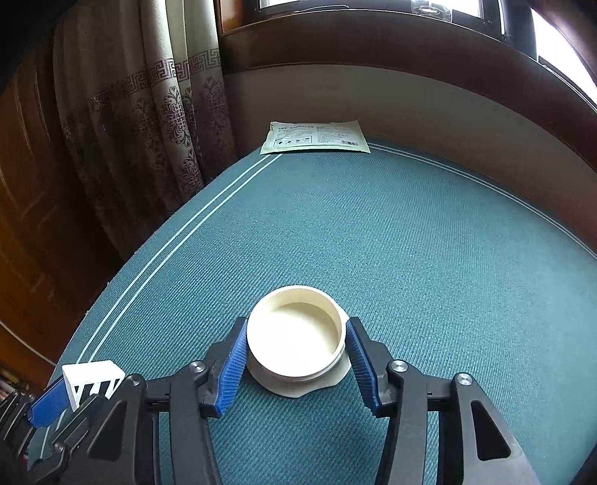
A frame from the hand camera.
1. What depth would a depth sensor at the camera report for pixel <162, 100>? Give it in millimetres. Roughly is fine. Just the number.
317
2. how about pixel <285, 351>, is it farther than 170 mm from the camera
(Y/N)
N
3. Can you tell how far pixel <460, 313> is from the camera? Give it in millimetres. Roughly is fine. Just the number.
127
4. How much is the distance from pixel <162, 100> to pixel <337, 249>? Give it in millimetres. Roughly is fine. Just the number.
470
5. what is distance between pixel <338, 185> and pixel <285, 351>
Give it in millimetres. Roughly is fine. Just the number.
172
